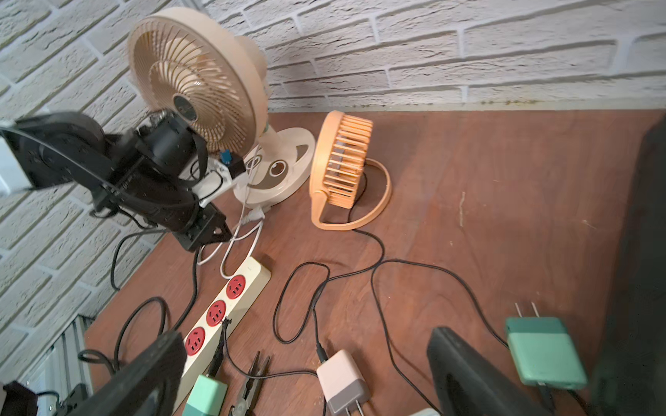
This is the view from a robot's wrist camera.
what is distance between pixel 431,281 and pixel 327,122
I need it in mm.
221 mm
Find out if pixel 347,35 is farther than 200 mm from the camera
Yes
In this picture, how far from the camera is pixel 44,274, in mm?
523 mm
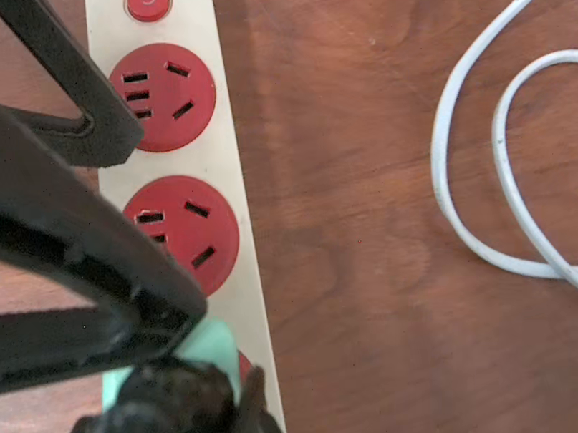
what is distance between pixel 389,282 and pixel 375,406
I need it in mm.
36 mm
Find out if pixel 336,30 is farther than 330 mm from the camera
No
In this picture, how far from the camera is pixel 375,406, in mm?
165 mm
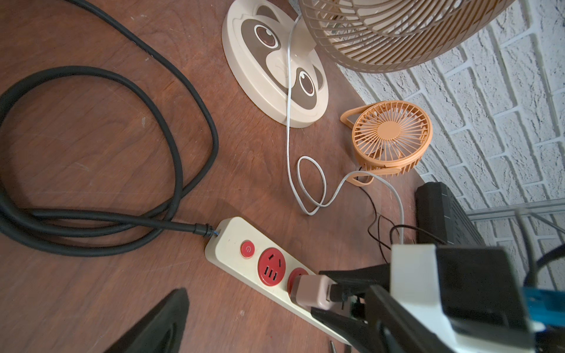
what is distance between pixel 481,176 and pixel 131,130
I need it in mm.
893 mm
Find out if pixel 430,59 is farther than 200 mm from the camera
Yes
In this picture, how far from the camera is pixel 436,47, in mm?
239 mm
